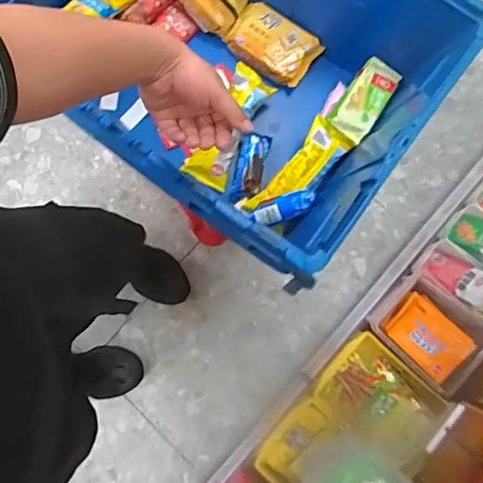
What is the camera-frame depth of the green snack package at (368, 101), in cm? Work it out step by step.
Edges: (389, 66), (340, 134)
Actual span across the view: about 13.4 cm
Apparent span = sqrt((389 - 340)^2 + (134 - 66)^2) = 84 px
Focal length: about 530 px
Depth = focal length * actual span / apparent span = 530 * 13.4 / 84 = 84.5 cm
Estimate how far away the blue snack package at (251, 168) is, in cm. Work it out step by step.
Edges: (253, 132), (236, 203)
Actual span across the view: about 12.6 cm
Apparent span = sqrt((253 - 236)^2 + (203 - 132)^2) = 73 px
Depth = focal length * actual span / apparent span = 530 * 12.6 / 73 = 91.5 cm
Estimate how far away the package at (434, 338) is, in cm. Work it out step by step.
Edges: (395, 307), (460, 367)
Actual span across the view: about 17.8 cm
Apparent span = sqrt((460 - 395)^2 + (367 - 307)^2) = 88 px
Depth = focal length * actual span / apparent span = 530 * 17.8 / 88 = 107.2 cm
